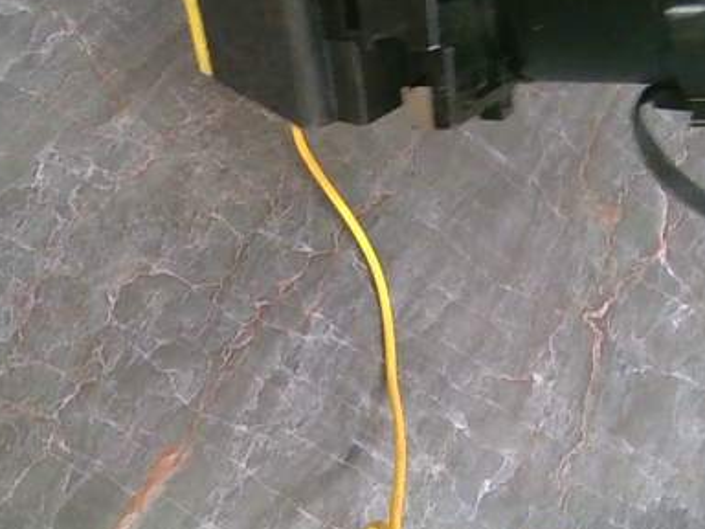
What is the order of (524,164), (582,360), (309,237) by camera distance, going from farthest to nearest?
(524,164) → (582,360) → (309,237)

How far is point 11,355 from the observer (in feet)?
0.625

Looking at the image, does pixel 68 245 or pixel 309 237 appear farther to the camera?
pixel 309 237

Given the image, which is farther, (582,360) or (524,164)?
(524,164)

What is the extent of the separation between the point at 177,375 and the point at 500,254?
123mm

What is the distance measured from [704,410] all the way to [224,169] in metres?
0.193

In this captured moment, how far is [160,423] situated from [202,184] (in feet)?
0.252

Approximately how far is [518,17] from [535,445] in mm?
141

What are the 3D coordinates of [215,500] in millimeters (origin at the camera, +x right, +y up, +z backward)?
(-38, -66, -196)

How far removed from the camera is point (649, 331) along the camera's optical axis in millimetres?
273

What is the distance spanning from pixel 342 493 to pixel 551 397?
0.083m

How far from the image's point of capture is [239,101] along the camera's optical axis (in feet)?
0.804

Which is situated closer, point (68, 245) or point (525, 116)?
point (68, 245)

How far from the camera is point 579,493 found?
0.238m

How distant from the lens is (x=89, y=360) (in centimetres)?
19.7

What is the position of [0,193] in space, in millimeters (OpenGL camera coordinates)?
(-102, 21, -205)

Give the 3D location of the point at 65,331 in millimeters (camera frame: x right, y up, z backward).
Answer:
(-81, -19, -198)

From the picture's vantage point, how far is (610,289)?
0.896 feet

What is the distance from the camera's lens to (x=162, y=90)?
23.6 centimetres

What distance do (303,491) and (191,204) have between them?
9.4 centimetres

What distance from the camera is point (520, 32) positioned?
0.511ft

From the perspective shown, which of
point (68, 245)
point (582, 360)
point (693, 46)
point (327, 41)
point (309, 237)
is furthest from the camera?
point (582, 360)

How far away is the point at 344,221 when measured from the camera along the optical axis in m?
0.243
